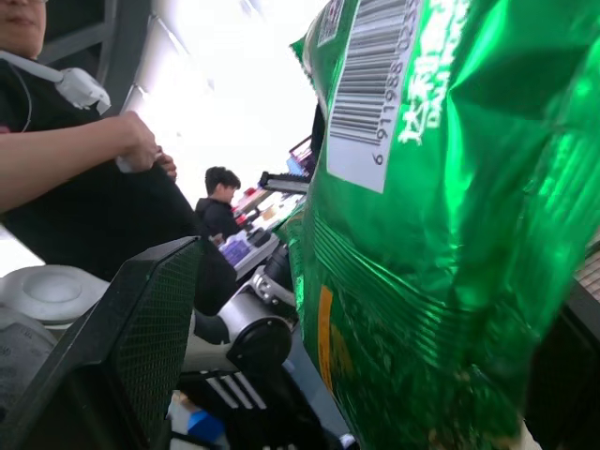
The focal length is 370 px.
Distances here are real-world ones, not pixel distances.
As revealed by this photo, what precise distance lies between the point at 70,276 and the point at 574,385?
0.321m

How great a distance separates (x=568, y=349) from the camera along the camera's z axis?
0.062 meters

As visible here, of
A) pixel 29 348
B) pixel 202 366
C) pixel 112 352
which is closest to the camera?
pixel 112 352

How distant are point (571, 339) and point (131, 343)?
7.4cm

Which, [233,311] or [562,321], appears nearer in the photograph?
[562,321]

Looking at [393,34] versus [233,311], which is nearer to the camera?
[393,34]

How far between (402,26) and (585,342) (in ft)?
0.201

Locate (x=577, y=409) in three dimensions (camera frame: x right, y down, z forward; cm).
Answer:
(4.8, 3.2, 6.3)

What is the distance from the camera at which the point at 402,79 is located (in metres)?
0.063

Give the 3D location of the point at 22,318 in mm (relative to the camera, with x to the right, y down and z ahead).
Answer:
(-171, 59, 227)

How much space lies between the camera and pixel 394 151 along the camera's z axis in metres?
0.064

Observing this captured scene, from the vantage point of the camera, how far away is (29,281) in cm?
26.1

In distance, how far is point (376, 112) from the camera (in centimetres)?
6.8

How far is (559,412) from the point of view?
6.5cm

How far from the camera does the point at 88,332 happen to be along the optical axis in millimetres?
61

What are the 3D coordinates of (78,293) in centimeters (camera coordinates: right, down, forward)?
(-16.5, 5.3, 27.6)

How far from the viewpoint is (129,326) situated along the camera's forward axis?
0.201 ft

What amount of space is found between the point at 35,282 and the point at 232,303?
0.565 ft

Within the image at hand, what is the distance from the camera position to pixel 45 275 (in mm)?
276

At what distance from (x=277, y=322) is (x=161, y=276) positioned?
29.3 cm

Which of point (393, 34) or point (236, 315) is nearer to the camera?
point (393, 34)

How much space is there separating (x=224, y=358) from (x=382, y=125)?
323mm

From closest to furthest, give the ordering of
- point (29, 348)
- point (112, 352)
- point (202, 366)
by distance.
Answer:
point (112, 352)
point (29, 348)
point (202, 366)
